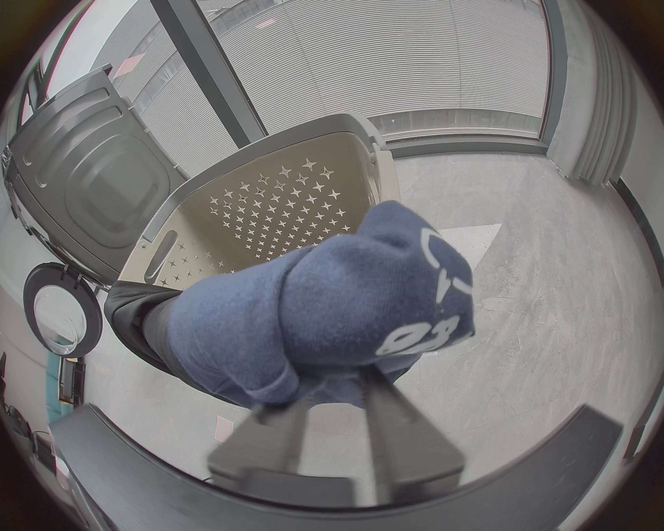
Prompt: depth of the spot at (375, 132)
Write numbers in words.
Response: One hundred sixteen millimetres

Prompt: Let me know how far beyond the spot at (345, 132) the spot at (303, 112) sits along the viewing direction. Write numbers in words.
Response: Four hundred thirty-two millimetres

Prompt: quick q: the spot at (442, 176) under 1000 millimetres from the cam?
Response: Yes

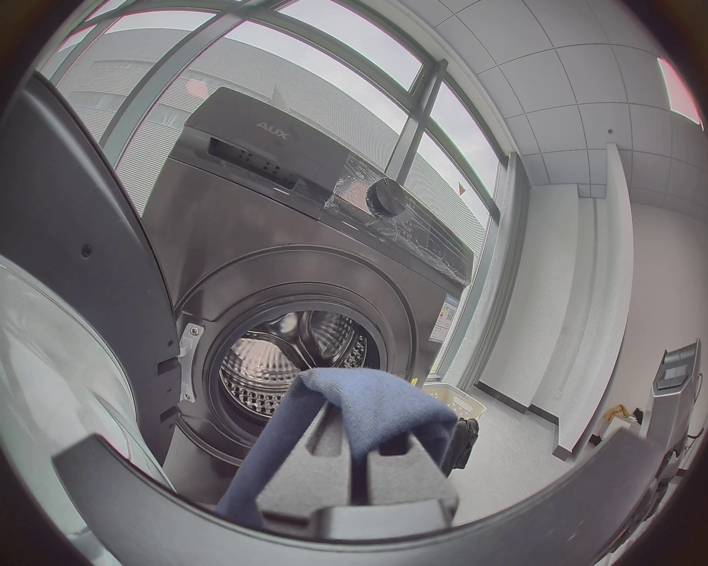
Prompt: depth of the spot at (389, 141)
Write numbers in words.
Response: One thousand one hundred seventeen millimetres

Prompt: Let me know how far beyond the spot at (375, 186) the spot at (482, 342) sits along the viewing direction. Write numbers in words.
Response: One thousand three hundred ninety-nine millimetres

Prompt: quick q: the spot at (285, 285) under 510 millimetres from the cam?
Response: Yes

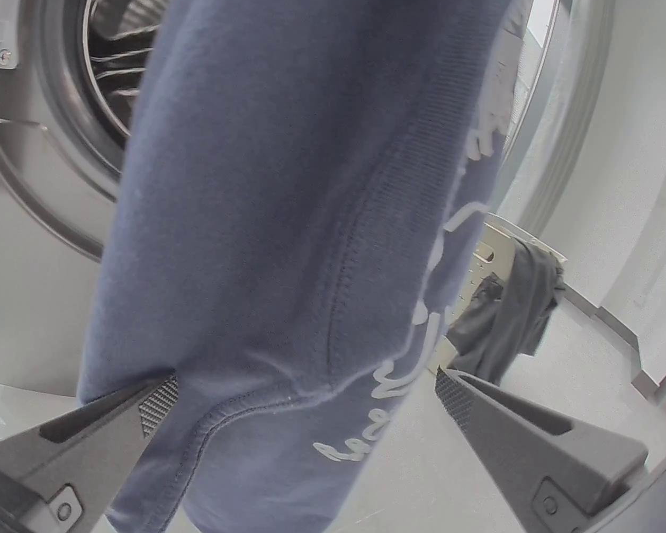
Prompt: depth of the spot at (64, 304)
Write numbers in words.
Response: One hundred eighty-seven millimetres

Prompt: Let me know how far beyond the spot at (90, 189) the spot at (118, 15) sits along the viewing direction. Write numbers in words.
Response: Eighty-two millimetres

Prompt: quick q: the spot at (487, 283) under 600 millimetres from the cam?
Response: Yes

